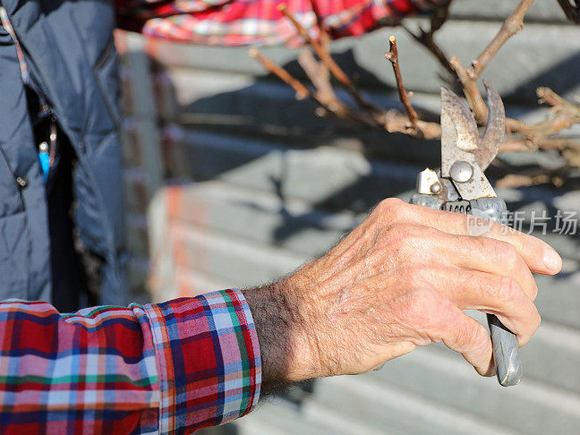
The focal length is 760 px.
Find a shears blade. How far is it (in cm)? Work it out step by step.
Location: (491, 129)
Endpoints: (485, 168), (490, 84)
Size in the image = √((490 − 485)² + (168 − 84)²) = 84 px
Physical size ≈ 5.7 cm
Depth = focal length × physical size ÷ size in the image = 760 × 5.7 ÷ 84 = 51.6 cm
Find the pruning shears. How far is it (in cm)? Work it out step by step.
Location: (472, 196)
Endpoints: (450, 91), (504, 384)
Size in the image = √((504 − 450)² + (384 − 91)²) = 298 px
Physical size ≈ 20.0 cm
Depth = focal length × physical size ÷ size in the image = 760 × 20.0 ÷ 298 = 51.0 cm
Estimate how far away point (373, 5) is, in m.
0.667
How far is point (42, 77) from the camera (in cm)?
63.2
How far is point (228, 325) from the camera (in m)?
0.490
